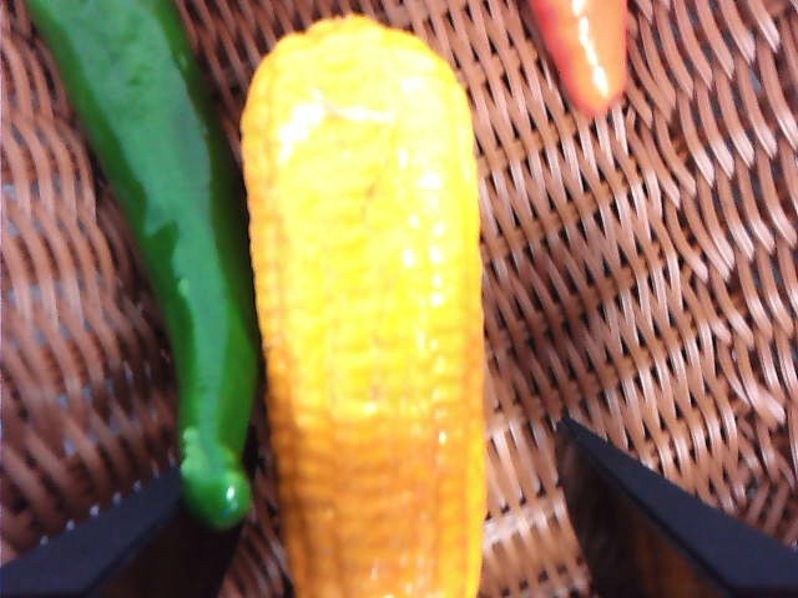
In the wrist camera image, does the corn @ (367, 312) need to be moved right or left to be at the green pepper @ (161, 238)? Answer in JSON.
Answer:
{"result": "left"}
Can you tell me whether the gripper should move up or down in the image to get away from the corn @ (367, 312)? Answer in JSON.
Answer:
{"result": "down"}
